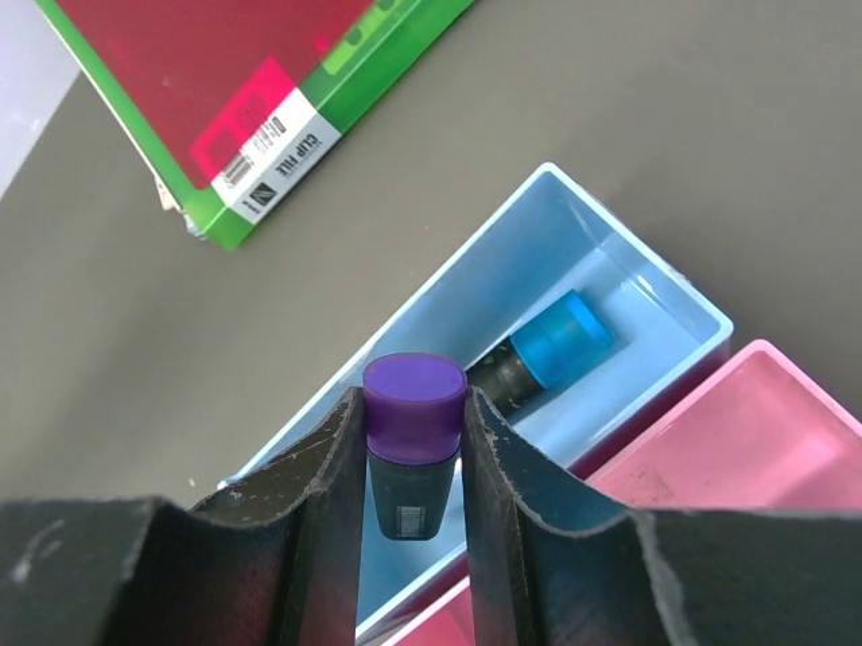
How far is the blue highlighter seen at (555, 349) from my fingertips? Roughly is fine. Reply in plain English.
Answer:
Straight-line range from the fingertips to the blue highlighter seen at (555, 349): 8 cm.
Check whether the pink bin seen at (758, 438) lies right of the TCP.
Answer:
yes
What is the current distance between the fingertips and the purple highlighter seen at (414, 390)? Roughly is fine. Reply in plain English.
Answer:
The purple highlighter seen at (414, 390) lies roughly 2 cm from the fingertips.
